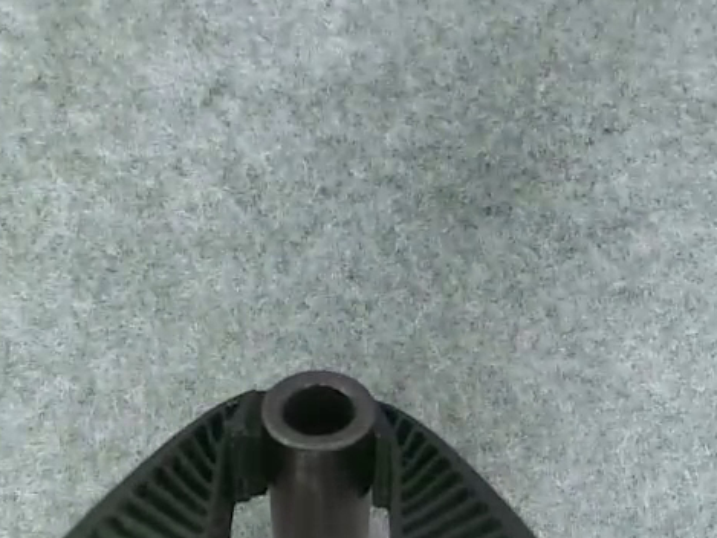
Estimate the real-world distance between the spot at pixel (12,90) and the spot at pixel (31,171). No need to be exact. 0.03 m.
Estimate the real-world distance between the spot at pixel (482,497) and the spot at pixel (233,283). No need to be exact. 0.17 m.
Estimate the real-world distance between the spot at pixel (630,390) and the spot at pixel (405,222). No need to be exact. 0.11 m.
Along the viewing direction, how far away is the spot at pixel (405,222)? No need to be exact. 0.26 m.
